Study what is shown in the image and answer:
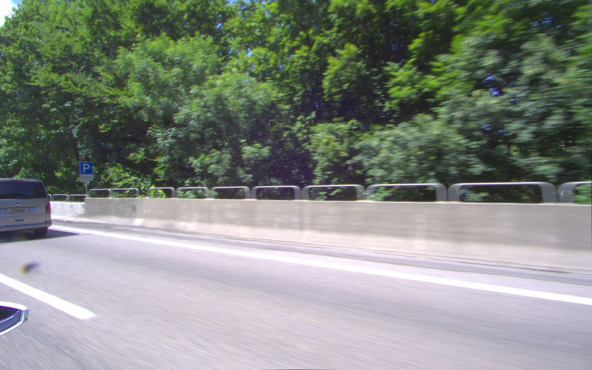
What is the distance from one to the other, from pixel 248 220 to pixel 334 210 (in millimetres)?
2962

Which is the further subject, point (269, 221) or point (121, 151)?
point (121, 151)

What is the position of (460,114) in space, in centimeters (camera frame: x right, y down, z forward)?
(542, -242, 1002)

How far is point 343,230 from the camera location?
7.82 meters

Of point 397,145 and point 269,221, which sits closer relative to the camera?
point 269,221

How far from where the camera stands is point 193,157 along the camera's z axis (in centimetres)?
1837

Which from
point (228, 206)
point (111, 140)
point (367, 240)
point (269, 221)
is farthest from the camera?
point (111, 140)

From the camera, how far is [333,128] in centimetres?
1820

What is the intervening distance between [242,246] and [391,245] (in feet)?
13.0

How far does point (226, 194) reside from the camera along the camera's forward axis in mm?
17500

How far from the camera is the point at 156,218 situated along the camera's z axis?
1206 centimetres

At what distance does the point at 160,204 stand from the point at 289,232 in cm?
615

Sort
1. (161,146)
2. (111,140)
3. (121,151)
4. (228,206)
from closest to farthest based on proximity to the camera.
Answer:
(228,206), (161,146), (121,151), (111,140)

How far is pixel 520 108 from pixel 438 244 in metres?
6.44

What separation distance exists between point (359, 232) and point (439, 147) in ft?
19.3

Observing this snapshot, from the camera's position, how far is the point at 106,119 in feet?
70.0

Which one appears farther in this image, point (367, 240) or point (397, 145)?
point (397, 145)

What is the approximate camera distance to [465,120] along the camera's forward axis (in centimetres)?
1056

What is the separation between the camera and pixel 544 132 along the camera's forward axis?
9.77m

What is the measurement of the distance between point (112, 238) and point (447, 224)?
9964 mm

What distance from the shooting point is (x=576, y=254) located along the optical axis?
5.49 m

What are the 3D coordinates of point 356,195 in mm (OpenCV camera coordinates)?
(3631, 280, 18193)

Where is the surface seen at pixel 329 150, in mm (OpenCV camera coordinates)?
(1961, -2272, 17753)
